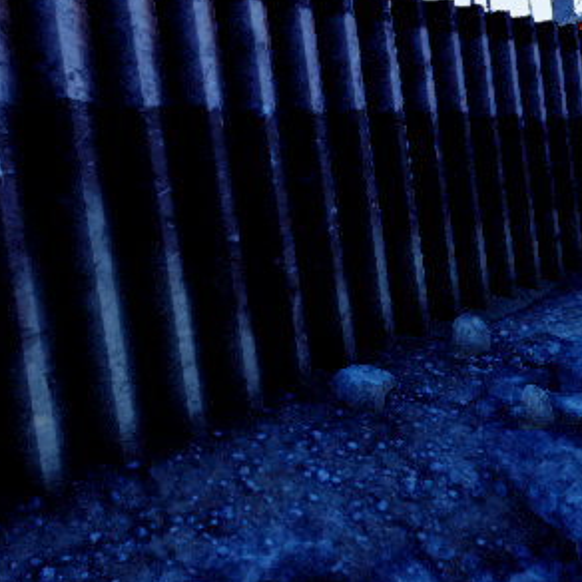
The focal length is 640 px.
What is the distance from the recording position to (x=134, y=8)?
182 inches

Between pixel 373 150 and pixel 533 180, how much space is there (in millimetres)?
2615

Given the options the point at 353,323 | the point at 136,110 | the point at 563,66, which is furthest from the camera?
the point at 563,66

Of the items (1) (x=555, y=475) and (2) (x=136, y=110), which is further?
(2) (x=136, y=110)

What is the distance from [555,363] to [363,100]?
295 cm

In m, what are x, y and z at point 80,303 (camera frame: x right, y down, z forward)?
(-1.37, 0.07, 4.53)

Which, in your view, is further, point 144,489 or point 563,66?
point 563,66

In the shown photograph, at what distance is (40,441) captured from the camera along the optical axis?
170 inches

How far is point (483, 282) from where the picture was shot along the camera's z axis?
6738 millimetres

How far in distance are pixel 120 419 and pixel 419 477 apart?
2095mm

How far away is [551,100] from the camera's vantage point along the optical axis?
7670 millimetres

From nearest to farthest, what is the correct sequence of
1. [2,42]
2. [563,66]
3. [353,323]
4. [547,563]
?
[547,563] < [2,42] < [353,323] < [563,66]

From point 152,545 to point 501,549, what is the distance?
2.14m

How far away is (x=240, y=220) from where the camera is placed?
5.18 metres

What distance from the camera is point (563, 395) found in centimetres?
492

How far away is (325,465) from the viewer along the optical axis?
4.63 m

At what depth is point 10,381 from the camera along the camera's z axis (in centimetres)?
429

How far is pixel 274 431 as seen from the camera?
4.95 metres

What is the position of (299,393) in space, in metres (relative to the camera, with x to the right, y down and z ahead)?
(0.11, 0.83, 5.37)

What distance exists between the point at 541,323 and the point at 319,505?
3040 millimetres

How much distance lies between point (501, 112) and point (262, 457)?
489 centimetres

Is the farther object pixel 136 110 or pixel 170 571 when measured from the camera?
pixel 136 110

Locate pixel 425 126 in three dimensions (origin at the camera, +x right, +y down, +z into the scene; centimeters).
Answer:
(141, -170, 633)
